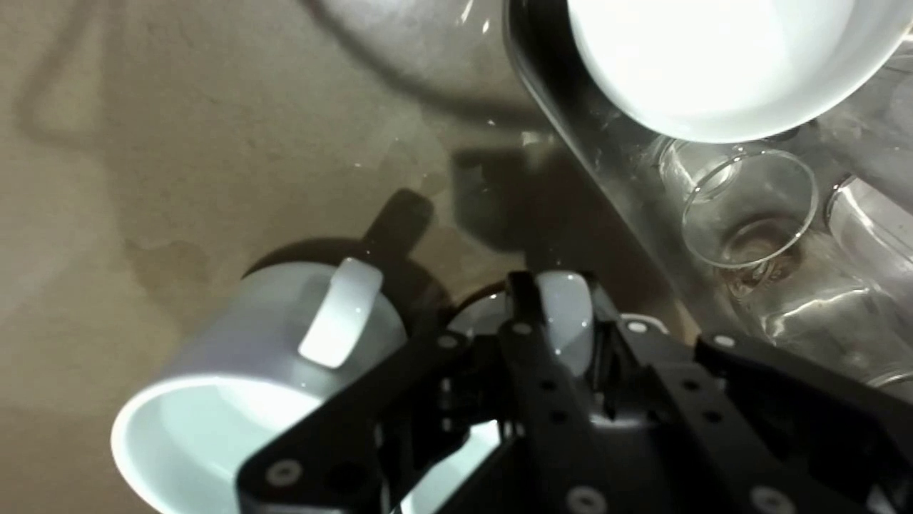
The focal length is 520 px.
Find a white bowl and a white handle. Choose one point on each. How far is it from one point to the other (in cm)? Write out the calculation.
White bowl: pixel (721, 70), depth: about 27.5 cm
White handle: pixel (340, 318), depth: about 15.8 cm
Difference across the image: about 20.9 cm
Depth difference = 27.5 - 15.8 = 11.7 cm
Straight-line distance = sqrt(difference across the image^2 + depth difference^2) = sqrt(20.9^2 + 11.7^2) = 24.0 cm
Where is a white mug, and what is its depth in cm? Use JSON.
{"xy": [274, 358], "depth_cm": 15.6}
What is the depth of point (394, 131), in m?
0.176
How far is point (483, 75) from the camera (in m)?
0.164
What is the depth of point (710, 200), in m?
0.348
